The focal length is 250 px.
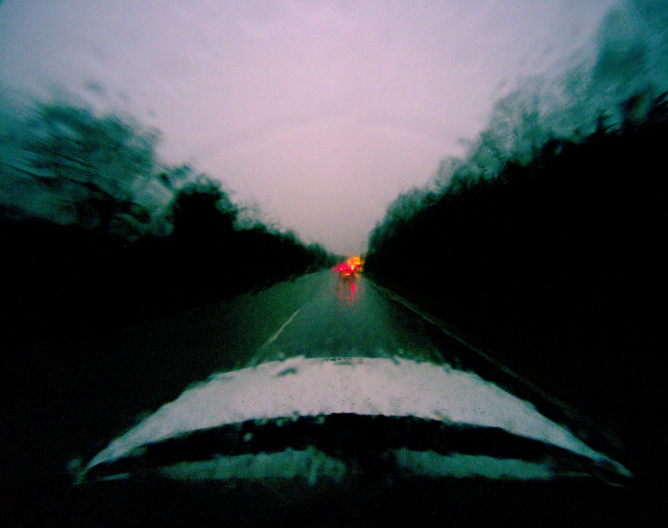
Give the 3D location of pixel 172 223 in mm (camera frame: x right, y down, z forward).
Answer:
(-10318, -2362, 15490)

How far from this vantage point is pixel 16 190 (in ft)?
26.5

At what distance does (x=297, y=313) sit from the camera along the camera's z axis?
25.7ft

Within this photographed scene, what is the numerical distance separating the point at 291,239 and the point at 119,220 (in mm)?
42542

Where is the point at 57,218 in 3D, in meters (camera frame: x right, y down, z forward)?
(-10.98, -1.68, 9.75)

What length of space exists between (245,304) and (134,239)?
9.08m

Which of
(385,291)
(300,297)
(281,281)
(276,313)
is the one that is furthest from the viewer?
(281,281)

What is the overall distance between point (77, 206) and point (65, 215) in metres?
0.78

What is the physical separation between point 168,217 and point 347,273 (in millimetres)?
15518

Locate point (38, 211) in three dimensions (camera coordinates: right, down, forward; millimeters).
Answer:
(-10843, -1809, 9026)

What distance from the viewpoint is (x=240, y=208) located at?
26.9 metres

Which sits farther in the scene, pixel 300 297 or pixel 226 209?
pixel 226 209

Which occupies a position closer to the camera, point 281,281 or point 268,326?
point 268,326

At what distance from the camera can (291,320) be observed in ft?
23.1

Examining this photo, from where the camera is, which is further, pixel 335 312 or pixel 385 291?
pixel 385 291

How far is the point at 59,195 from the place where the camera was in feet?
33.0

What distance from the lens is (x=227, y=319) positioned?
7059 millimetres

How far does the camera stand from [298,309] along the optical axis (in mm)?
8416

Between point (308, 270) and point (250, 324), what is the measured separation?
3858 centimetres

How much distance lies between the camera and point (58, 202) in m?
9.25

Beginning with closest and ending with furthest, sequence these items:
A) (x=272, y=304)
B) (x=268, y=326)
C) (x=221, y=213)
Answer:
(x=268, y=326) < (x=272, y=304) < (x=221, y=213)

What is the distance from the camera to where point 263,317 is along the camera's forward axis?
714 cm

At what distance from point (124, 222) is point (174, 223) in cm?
352
